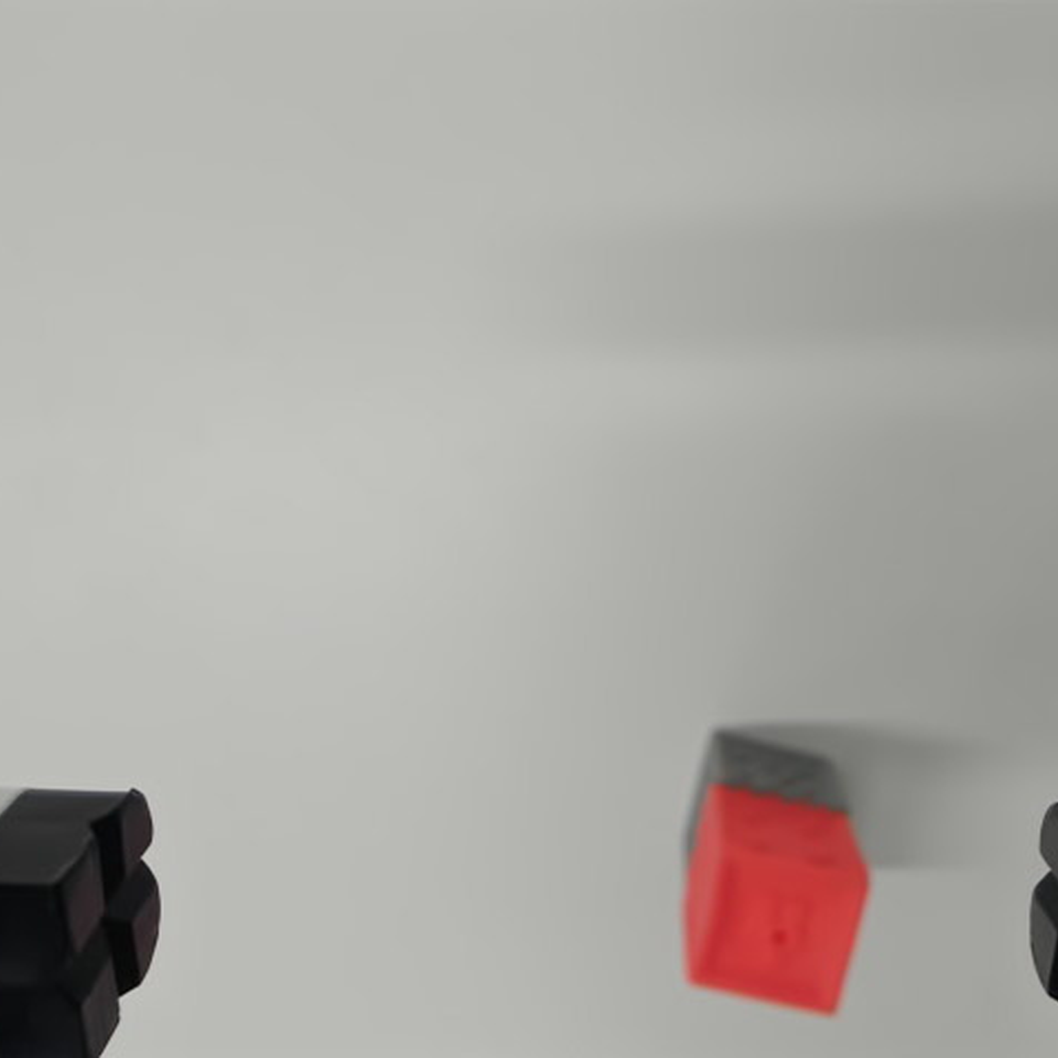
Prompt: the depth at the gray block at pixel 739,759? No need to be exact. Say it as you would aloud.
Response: forty-seven centimetres

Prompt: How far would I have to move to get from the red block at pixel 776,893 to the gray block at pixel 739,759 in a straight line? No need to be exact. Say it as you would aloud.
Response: eight centimetres

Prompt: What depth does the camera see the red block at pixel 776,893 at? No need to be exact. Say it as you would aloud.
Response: thirty-nine centimetres

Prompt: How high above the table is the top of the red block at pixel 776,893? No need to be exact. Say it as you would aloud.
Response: eleven centimetres

